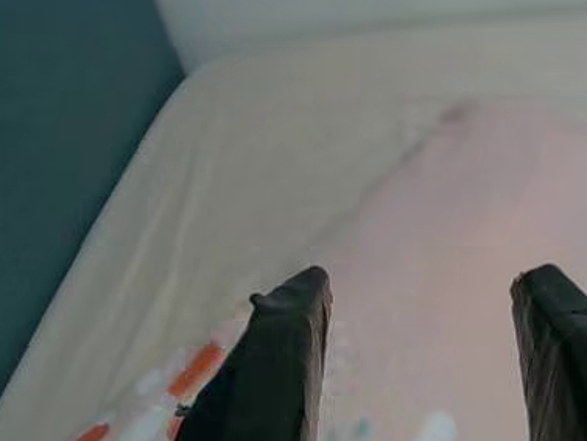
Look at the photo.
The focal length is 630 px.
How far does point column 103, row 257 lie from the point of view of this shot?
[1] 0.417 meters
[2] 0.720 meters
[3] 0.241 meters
[2]

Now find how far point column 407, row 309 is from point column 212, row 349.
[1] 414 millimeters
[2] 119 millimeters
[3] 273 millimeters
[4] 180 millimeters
[2]

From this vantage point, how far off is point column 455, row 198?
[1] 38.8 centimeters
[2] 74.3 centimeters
[1]

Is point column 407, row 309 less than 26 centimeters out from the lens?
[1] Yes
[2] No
[2]

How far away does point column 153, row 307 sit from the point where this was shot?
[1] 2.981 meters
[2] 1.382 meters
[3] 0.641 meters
[3]

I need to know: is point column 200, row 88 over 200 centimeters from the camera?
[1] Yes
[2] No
[2]

